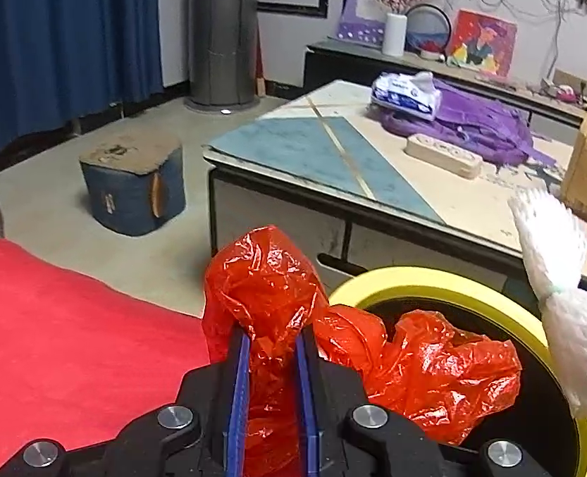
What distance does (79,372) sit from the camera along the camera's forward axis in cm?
20.9

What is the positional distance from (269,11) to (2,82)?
58.68 inches

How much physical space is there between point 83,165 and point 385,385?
4.335 feet

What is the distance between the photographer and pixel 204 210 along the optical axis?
1445 millimetres

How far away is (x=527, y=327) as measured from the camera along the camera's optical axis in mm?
371

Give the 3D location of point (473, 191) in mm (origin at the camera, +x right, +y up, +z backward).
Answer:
(335, 85, -754)

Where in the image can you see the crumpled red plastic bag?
(379, 347)

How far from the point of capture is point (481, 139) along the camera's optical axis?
0.89 metres

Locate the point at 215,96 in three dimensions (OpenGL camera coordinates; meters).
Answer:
(-0.418, 0.779, -2.262)

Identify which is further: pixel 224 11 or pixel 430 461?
pixel 224 11

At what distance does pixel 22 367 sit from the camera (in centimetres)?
20.5

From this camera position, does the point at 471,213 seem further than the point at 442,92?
No

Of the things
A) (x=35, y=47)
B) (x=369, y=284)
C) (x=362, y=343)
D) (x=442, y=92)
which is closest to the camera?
(x=362, y=343)

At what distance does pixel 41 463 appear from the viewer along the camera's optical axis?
59mm

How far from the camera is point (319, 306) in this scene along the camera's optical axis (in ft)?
0.41

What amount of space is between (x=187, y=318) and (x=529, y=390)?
1.072 ft

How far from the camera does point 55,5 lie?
148.7 centimetres

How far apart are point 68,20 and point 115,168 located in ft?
3.23
